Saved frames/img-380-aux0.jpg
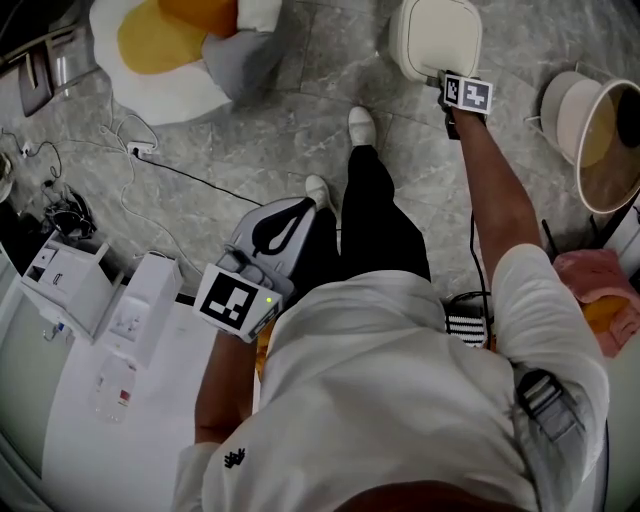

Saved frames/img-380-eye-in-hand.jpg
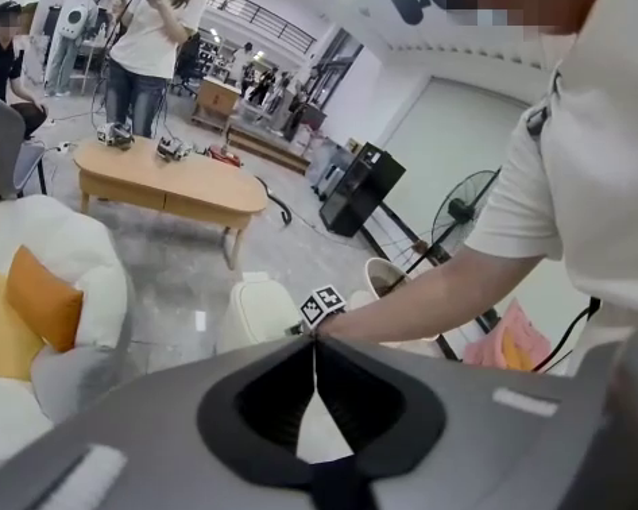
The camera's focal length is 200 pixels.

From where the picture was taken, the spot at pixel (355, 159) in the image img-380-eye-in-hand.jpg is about 214 centimetres away.
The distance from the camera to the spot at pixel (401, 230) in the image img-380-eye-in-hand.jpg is 253 centimetres.
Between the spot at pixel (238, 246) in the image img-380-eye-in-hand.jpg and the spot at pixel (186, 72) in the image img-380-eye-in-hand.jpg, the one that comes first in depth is the spot at pixel (238, 246) in the image img-380-eye-in-hand.jpg.
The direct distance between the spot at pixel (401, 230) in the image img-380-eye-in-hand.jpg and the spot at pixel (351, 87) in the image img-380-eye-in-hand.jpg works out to 355 centimetres.
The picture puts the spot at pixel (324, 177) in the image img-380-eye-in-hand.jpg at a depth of 290 centimetres.
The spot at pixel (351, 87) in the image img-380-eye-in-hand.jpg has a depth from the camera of 363 centimetres.
